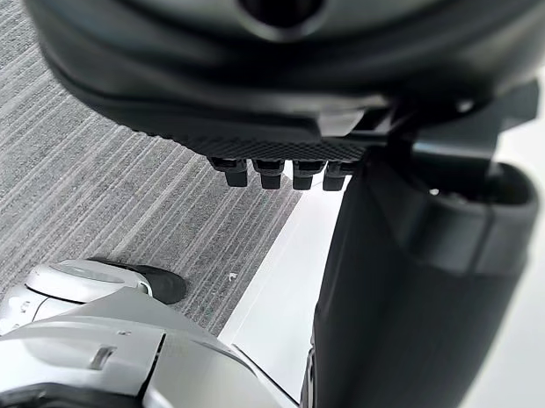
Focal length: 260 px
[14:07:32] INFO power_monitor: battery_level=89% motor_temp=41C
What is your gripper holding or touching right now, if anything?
It doesn't appear to be holding anything.
the depth at the point at (171, 380)?
87mm or so.
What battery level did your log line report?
The log reported a battery level of 89%.
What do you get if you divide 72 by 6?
It's 12
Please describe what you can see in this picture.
A black robotic hand with its fingers seen from above fills the upper and right parts of the view, with grey striped carpet, a white surface and white-and-grey robot body parts below.
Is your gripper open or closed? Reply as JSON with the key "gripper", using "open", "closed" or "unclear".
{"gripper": "unclear"}
Is the distance from the camera to the point at (177, 72) greater than the distance to the point at (260, 271)?
No
So how far is the point at (171, 380) from the floor seen at (98, 168)?
The distance is about 570mm.
